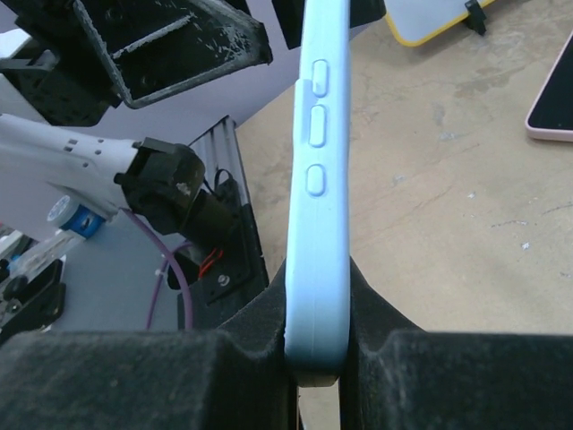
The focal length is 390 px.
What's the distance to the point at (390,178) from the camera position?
~41.3 centimetres
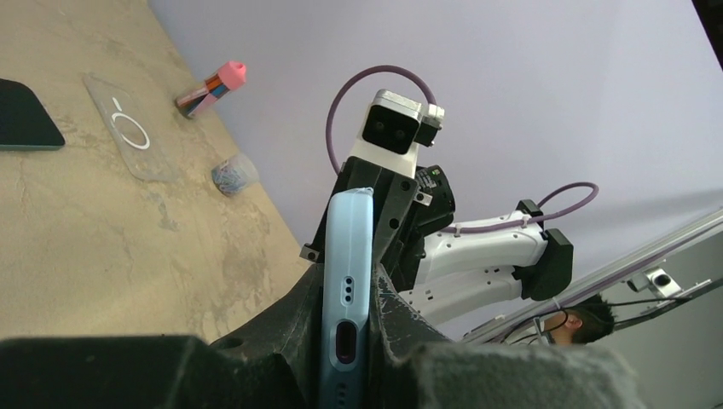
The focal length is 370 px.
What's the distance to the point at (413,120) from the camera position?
~28.4 centimetres
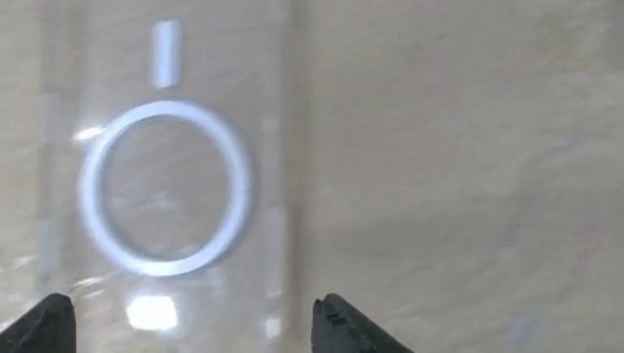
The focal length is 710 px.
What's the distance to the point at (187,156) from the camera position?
~21.7 centimetres
